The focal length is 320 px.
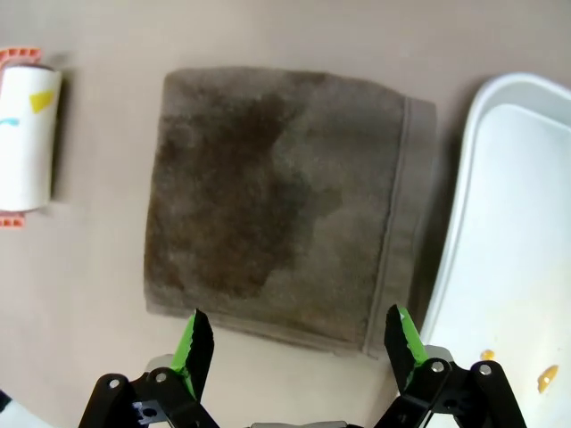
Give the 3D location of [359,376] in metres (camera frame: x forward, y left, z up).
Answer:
(0.212, -0.053, -0.112)

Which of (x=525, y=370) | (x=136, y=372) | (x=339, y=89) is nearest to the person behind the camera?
(x=339, y=89)

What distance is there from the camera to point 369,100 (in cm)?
16.6

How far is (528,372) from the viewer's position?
0.626ft

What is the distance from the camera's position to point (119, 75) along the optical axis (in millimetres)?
198

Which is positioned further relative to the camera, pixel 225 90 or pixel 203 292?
pixel 203 292

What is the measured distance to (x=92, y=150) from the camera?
0.211 metres

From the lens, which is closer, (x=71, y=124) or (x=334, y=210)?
(x=334, y=210)

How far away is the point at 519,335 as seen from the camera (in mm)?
187

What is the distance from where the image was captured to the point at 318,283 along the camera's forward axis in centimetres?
19.0

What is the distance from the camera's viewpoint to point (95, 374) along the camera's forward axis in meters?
0.254

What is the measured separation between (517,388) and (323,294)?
19.4 cm

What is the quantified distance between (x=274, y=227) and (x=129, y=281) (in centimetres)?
12.4

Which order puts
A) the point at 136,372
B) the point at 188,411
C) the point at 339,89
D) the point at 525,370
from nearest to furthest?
1. the point at 188,411
2. the point at 339,89
3. the point at 525,370
4. the point at 136,372

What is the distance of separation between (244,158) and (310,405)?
18.6 centimetres

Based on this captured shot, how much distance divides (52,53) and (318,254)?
27.7cm

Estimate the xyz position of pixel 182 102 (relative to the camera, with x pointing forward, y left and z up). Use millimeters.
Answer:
(184, 63, 72)

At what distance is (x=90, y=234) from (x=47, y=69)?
13.2 cm

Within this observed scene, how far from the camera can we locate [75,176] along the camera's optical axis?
21.7 centimetres

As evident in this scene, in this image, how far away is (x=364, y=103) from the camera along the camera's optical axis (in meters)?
0.167

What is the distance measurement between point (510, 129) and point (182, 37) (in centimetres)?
22.3

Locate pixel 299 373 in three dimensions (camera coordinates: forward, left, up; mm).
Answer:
(218, -10, -110)

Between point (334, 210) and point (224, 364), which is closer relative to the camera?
point (334, 210)
